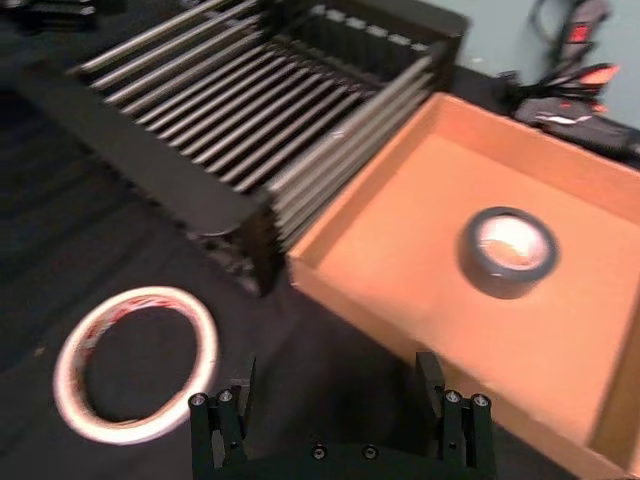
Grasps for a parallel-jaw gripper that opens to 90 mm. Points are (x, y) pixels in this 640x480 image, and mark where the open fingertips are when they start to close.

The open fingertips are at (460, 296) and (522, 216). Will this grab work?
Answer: Yes

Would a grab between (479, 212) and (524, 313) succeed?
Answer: Yes

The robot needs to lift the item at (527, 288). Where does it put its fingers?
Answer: [[448, 228], [557, 290]]

